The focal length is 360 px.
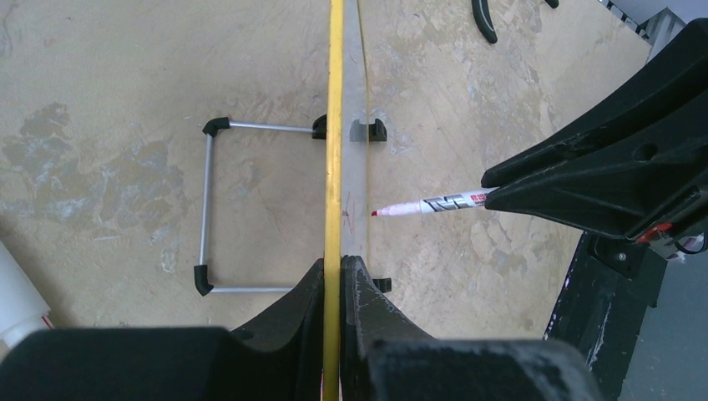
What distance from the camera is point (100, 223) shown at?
0.294 metres

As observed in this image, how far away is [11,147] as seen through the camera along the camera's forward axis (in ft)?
0.935

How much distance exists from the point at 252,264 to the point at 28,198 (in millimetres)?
182

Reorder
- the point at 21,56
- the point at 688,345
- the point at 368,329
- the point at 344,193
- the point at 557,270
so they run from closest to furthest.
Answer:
the point at 368,329, the point at 344,193, the point at 21,56, the point at 557,270, the point at 688,345

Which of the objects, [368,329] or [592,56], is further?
[592,56]

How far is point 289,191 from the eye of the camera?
13.37 inches

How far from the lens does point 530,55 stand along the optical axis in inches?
17.47

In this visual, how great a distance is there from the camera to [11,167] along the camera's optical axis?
0.929ft

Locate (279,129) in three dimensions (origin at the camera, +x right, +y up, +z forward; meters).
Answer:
(-0.078, 0.071, 0.345)

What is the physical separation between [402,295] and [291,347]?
0.304 m

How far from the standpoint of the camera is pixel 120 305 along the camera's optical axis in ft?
0.950

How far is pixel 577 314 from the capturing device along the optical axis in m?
0.402

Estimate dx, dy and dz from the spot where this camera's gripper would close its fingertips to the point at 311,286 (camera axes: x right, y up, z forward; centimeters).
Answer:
(-0.6, 0.0, -4.3)

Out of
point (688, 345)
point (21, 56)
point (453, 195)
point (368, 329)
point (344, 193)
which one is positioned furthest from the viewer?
point (688, 345)

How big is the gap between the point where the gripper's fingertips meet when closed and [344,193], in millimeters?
29

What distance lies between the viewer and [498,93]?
0.422 meters

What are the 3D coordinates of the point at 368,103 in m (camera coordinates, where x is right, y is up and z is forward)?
(0.009, 0.105, 0.375)

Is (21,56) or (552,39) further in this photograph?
(552,39)

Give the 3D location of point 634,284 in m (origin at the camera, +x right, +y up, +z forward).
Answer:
(0.330, -0.097, 0.425)

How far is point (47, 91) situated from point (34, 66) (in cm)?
2.3

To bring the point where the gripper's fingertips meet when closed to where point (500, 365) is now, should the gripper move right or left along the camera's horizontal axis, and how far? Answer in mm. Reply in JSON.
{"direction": "right", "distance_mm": 21}

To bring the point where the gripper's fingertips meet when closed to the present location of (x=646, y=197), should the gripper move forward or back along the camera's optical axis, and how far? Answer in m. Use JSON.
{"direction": "forward", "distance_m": 0.034}

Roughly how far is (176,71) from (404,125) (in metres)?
0.227

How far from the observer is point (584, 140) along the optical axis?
19.1 cm

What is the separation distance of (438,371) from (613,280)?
490 millimetres

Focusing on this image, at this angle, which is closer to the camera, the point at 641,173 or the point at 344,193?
the point at 344,193

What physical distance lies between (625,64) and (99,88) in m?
0.626
